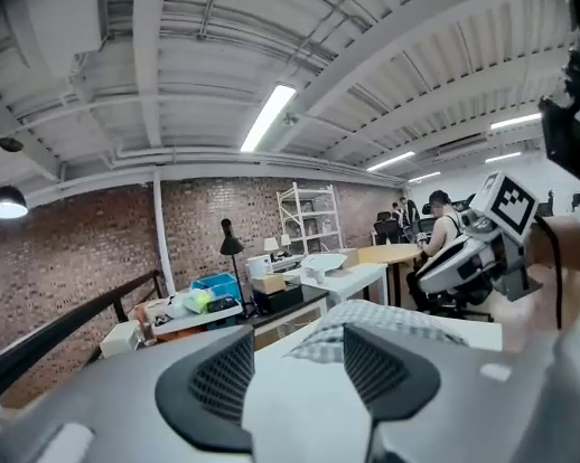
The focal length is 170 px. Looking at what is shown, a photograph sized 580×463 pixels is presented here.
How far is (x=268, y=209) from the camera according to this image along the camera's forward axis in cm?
330.2

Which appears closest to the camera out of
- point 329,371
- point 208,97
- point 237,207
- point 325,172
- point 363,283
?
point 329,371

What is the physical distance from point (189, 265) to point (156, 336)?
6.925 ft

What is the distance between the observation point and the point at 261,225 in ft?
10.472

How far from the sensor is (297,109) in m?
2.102

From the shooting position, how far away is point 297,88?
6.227ft

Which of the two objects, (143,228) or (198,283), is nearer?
(198,283)

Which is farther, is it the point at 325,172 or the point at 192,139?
the point at 325,172

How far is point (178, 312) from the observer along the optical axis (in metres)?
0.621

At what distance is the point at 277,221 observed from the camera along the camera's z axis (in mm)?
3367

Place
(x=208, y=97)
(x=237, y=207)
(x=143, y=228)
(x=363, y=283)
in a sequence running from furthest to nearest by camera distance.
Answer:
(x=237, y=207)
(x=143, y=228)
(x=208, y=97)
(x=363, y=283)

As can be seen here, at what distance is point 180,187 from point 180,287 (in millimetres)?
1646

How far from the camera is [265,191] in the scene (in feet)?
10.913

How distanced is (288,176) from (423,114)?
280.6cm

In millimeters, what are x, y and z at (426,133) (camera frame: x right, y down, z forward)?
(3223, -2418, 3112)

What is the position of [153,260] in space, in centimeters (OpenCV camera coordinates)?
(-210.5, 41.1, 220.4)

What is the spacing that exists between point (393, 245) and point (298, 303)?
1726 mm

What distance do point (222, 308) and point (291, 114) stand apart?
2154mm

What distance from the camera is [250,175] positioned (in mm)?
3175

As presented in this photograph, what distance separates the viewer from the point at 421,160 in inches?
160.75

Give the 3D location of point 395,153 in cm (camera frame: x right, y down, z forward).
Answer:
(278.1, -211.1, 388.1)

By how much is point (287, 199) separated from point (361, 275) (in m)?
2.574

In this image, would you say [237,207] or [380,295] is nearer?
[380,295]
